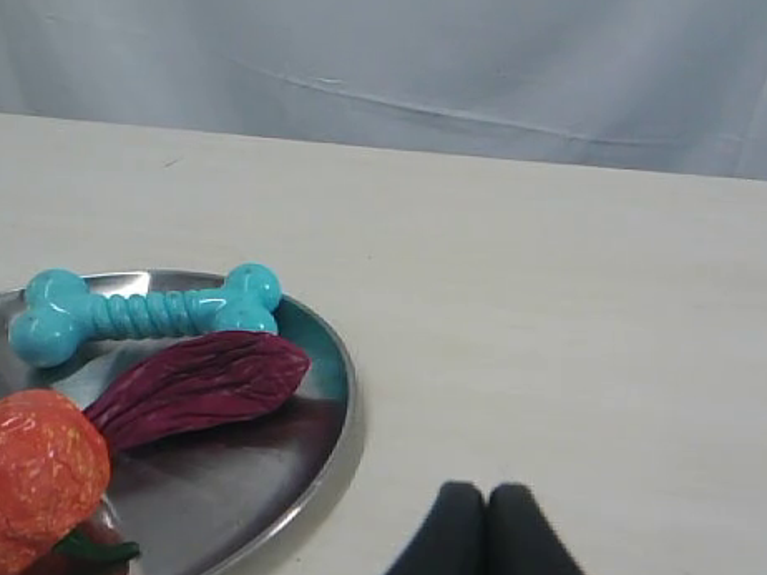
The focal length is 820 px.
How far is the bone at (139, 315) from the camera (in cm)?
41.8
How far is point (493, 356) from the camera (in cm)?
45.7
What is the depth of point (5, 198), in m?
0.623
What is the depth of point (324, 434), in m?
0.393
